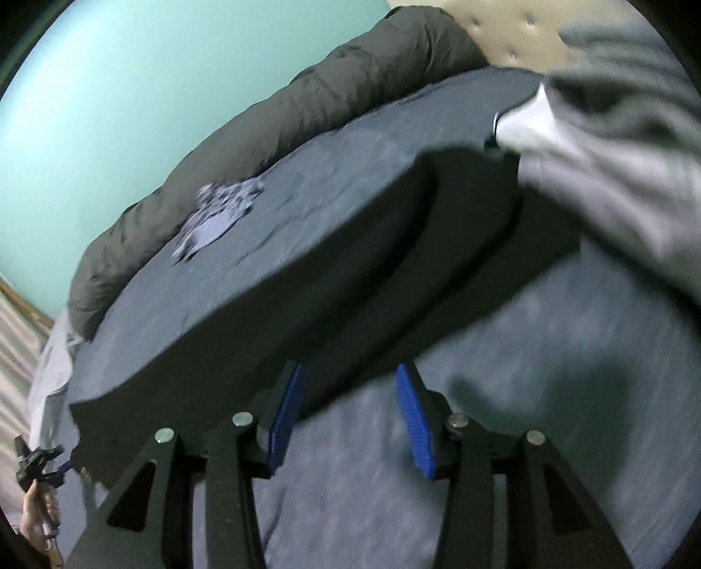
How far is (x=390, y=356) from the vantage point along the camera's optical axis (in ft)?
0.591

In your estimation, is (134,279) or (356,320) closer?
(356,320)

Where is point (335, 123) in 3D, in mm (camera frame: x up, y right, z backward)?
(433, -39, -547)

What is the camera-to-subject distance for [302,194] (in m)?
0.415

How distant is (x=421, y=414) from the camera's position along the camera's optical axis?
0.084 meters

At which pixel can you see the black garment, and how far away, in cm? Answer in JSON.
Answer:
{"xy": [351, 280], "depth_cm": 21.6}

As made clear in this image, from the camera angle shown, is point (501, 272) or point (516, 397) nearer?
point (516, 397)

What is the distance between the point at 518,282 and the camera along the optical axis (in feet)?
0.541

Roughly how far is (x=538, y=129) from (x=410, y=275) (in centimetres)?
16.2

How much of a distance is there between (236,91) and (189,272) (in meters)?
0.701

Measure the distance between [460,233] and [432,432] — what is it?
16.0 cm

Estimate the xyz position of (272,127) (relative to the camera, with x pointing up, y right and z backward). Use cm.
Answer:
(43.3, -19.6, -54.4)

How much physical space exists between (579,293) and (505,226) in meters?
0.075

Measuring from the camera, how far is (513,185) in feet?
0.601

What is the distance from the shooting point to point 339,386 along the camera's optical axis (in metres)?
0.184

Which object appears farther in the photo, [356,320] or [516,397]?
[356,320]

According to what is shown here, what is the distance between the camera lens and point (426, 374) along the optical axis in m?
0.166

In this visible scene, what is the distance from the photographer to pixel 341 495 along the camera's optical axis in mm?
141
